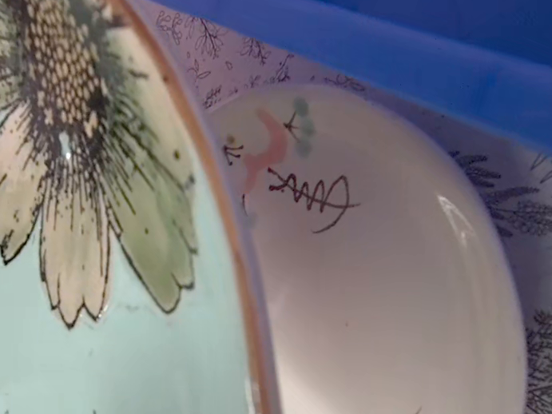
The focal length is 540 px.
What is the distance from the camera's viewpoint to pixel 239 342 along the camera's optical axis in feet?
0.207

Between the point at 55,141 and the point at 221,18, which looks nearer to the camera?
the point at 55,141

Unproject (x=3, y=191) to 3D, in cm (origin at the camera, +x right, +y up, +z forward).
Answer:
(-6.8, 0.4, 12.4)

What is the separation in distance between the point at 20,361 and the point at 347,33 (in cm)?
11.0

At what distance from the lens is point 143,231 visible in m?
0.089

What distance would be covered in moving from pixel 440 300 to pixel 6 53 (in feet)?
0.514

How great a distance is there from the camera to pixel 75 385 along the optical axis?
0.377 ft

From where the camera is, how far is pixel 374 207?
218 millimetres

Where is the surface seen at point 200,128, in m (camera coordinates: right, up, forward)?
(-0.010, 0.009, 0.068)

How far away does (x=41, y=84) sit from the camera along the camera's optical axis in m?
0.104

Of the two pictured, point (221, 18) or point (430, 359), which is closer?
point (221, 18)

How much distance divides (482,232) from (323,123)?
2.70 inches

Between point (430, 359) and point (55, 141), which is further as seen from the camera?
point (430, 359)

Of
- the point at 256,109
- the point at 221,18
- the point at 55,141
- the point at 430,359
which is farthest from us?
the point at 256,109

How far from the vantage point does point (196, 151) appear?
6.7 cm

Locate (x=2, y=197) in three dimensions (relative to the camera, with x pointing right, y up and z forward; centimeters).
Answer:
(-6.8, 0.3, 12.4)

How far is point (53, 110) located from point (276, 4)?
6.7 cm

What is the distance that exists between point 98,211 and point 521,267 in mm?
158

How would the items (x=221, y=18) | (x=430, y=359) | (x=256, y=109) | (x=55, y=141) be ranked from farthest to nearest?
(x=256, y=109) > (x=430, y=359) > (x=221, y=18) > (x=55, y=141)

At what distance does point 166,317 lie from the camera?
0.089 m

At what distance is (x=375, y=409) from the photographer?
216 millimetres

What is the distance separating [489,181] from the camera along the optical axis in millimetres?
217
